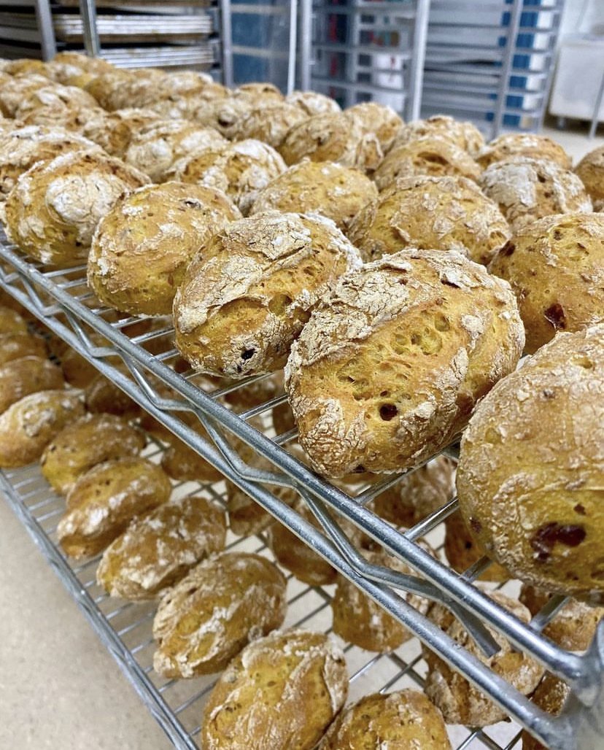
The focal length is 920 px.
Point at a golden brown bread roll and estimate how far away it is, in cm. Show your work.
Position in the image: (400, 360)
Endpoints: (303, 446), (494, 276)
Apparent span = √((494 − 303)² + (446 − 276)²) = 256 px
True span ≈ 11.0 cm
Distance = focal length × true span / apparent span = 920 × 11.0 / 256 = 39.5 cm
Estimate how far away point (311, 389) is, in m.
0.393
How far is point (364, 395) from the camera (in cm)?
38.9
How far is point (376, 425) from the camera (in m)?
0.383
